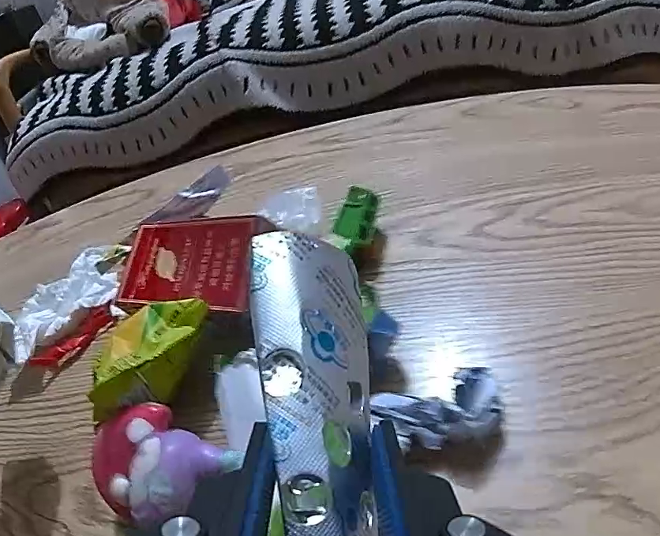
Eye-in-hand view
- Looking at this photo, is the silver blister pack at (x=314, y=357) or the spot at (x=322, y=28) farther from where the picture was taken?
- The spot at (x=322, y=28)
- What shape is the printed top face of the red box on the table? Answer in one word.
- Rectangular
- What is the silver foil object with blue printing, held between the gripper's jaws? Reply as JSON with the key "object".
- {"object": "blister pack"}
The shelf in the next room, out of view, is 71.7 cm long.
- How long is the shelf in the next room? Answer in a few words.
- 71.7 cm long
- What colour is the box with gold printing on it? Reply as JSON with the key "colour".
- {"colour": "red"}
